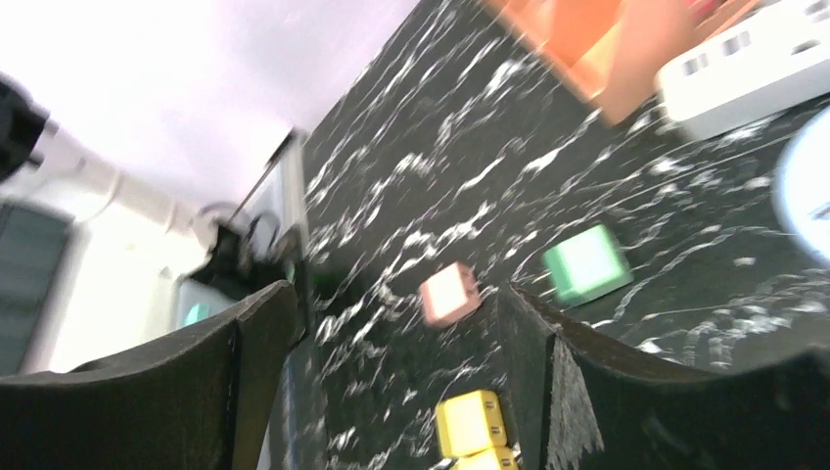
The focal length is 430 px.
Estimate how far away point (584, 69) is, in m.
0.362
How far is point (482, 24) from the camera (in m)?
0.491
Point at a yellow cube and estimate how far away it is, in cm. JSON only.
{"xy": [468, 413], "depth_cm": 31.6}
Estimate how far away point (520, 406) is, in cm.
11.9
